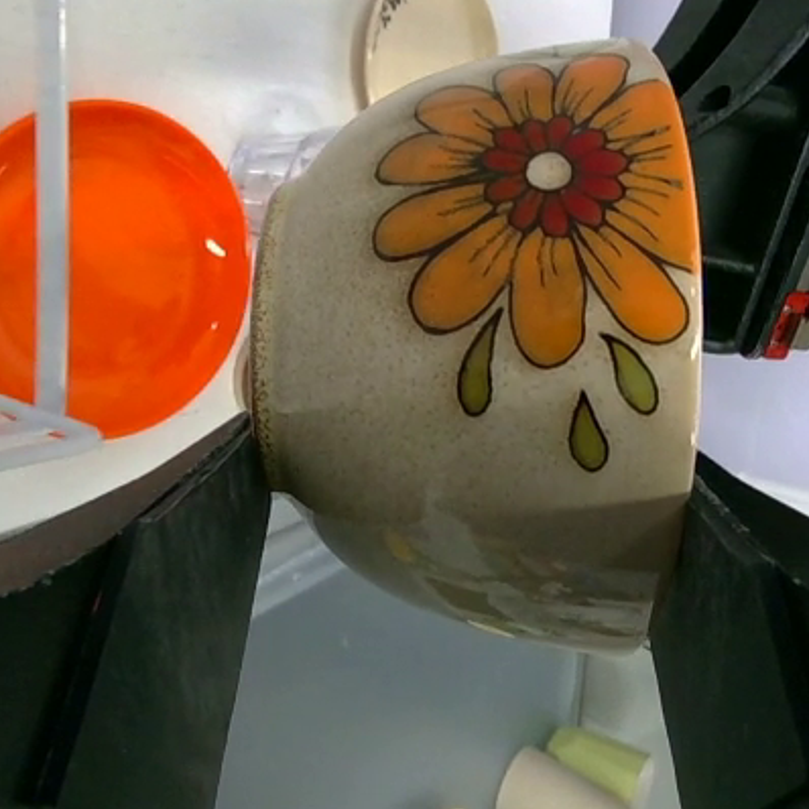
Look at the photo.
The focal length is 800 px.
Suppose a robot must pull the orange-red plate at (159, 236), not push it, so it ends up further off-centre in the image. Which side of the orange-red plate at (159, 236) should the gripper hold, right or left?
a) right
b) left
Answer: b
Does the right half of the photo contain less or more of the orange flower at (553, 177) than the left half?
a) more
b) less
Answer: a
